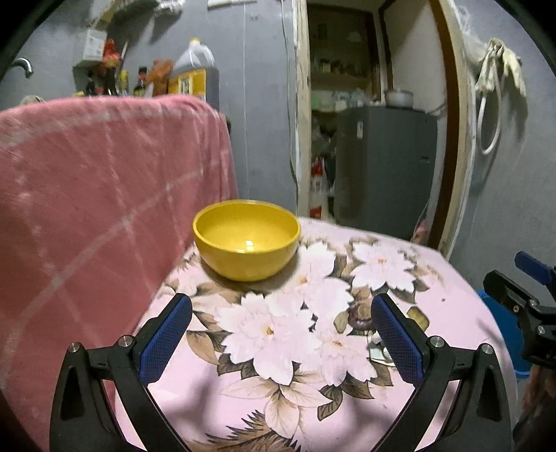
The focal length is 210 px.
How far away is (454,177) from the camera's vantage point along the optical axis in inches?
26.25

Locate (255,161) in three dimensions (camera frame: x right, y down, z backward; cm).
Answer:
(-7.3, -22.6, -63.3)

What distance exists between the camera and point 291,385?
0.142m

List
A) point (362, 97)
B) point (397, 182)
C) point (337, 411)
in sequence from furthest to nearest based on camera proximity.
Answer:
point (362, 97), point (397, 182), point (337, 411)

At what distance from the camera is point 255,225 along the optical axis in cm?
32.5

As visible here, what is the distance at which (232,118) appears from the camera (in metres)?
0.568

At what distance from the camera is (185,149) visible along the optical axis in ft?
0.945

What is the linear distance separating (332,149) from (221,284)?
1.465 m

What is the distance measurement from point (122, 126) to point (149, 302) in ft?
0.637

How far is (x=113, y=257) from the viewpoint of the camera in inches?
6.04

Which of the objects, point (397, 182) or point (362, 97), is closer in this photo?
point (397, 182)

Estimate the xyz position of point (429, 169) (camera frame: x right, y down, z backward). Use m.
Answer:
(0.860, -0.375, -0.963)

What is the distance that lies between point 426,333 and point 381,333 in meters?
0.163

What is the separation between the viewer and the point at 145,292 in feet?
0.666

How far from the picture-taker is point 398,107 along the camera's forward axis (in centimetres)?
84.9

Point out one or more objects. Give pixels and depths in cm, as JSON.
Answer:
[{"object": "yellow bowl", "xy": [246, 243], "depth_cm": 31.8}, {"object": "floral tablecloth", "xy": [452, 313], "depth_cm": 19.5}]

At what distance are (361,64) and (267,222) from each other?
6.486 ft

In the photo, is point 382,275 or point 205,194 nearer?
point 382,275
